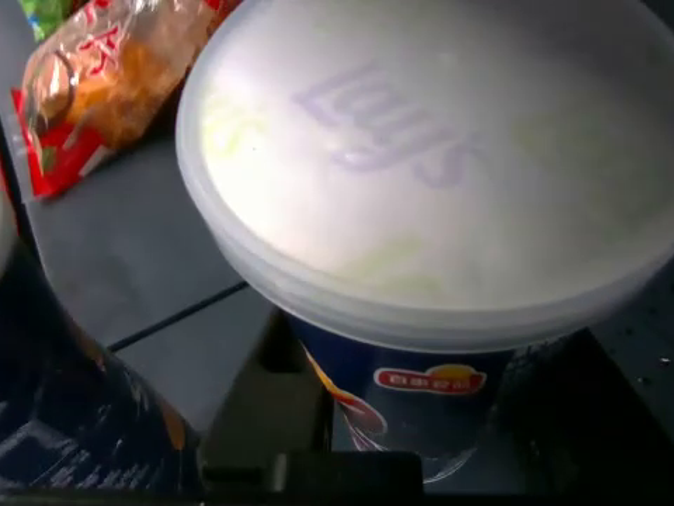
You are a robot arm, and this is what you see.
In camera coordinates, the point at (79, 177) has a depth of 406 millimeters.
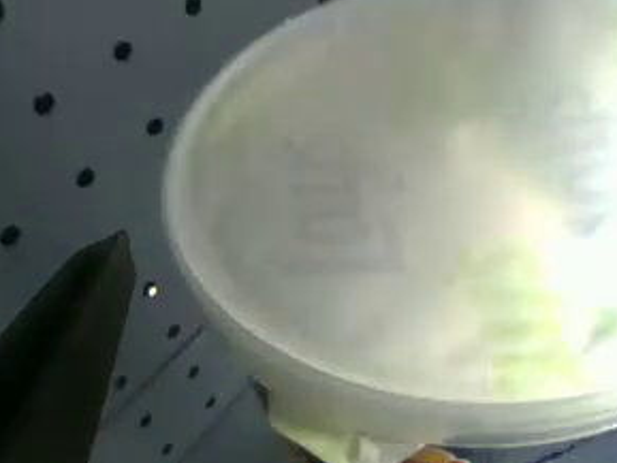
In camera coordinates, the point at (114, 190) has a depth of 221 millimeters.
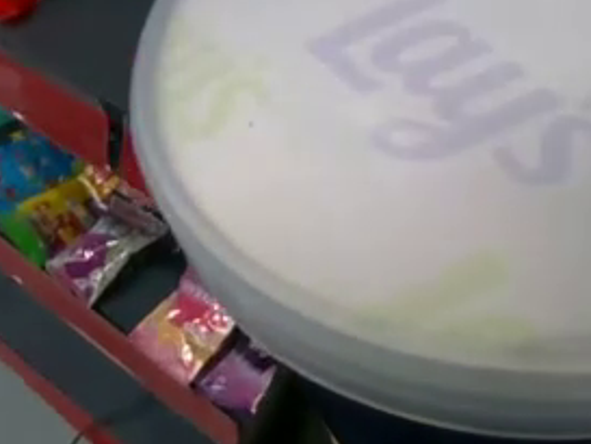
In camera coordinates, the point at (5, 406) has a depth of 1410 millimeters.
